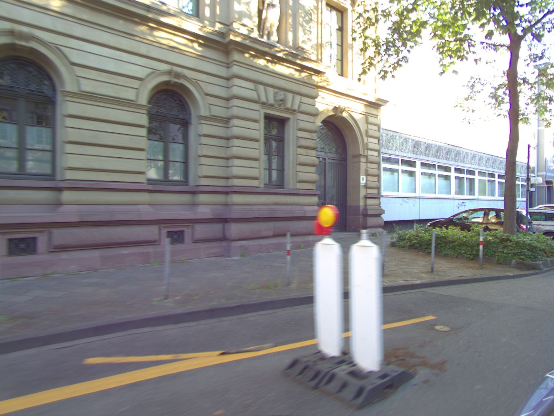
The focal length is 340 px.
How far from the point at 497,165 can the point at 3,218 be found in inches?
1063

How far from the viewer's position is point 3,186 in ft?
22.7

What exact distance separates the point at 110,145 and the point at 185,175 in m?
2.19

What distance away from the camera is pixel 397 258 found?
9.33 meters

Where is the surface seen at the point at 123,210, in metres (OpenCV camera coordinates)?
(-3.48, 0.06, 7.83)

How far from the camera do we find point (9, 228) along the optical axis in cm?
668

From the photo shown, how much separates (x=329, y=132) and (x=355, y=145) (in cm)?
139

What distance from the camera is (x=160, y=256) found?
27.2 feet

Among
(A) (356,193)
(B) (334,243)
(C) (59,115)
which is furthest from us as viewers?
(A) (356,193)

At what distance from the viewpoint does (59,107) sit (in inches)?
296

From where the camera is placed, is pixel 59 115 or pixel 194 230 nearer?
pixel 59 115

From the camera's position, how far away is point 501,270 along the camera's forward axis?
801 cm

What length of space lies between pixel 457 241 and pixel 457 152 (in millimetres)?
11867

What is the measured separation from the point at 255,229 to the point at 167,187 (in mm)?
2584

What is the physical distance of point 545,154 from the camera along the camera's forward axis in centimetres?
3126

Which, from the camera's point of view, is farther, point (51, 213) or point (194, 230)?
point (194, 230)

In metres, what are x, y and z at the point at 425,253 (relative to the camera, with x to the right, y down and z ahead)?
(4.47, 1.30, 10.29)

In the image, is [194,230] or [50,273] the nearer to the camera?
[50,273]

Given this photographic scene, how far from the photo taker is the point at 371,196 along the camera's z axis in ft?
48.6

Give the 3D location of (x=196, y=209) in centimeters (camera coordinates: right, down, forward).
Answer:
(-209, 4, 900)

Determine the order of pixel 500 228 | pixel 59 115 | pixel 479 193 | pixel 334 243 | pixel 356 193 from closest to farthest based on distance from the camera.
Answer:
1. pixel 59 115
2. pixel 500 228
3. pixel 334 243
4. pixel 356 193
5. pixel 479 193

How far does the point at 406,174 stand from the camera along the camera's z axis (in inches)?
669

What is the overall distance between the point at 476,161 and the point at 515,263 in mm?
15265
